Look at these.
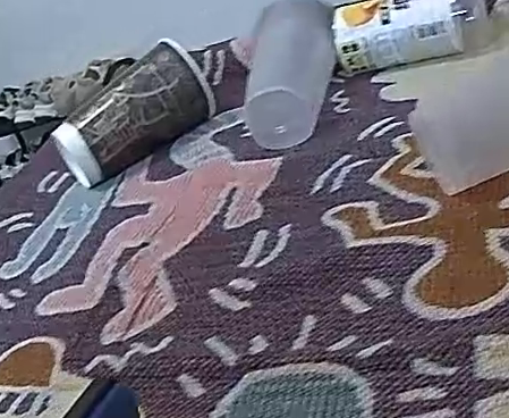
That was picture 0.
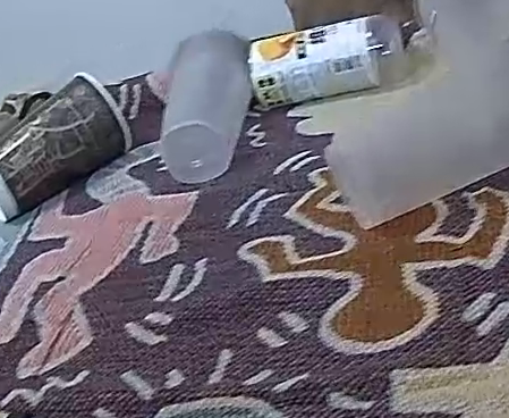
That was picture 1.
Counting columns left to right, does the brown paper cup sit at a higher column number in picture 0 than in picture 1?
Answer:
yes
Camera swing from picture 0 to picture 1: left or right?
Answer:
right
